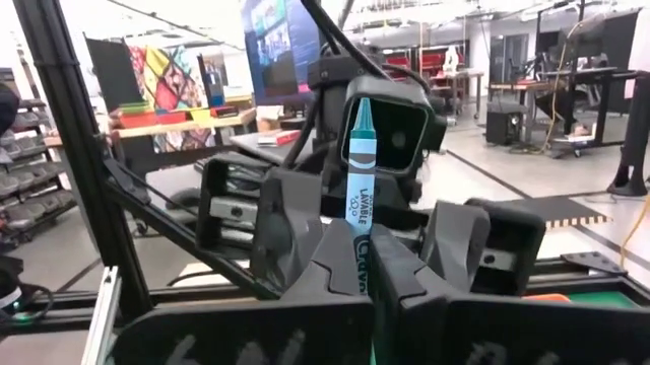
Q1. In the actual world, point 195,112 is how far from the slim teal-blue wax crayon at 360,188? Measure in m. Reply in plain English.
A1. About 2.19 m apart.

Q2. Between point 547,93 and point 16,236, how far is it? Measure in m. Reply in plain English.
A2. About 5.81 m.

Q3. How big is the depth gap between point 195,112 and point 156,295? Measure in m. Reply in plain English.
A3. Around 1.54 m, I think.

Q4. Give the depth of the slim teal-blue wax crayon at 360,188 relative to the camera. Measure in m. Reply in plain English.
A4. The camera is 0.10 m from the slim teal-blue wax crayon at 360,188.

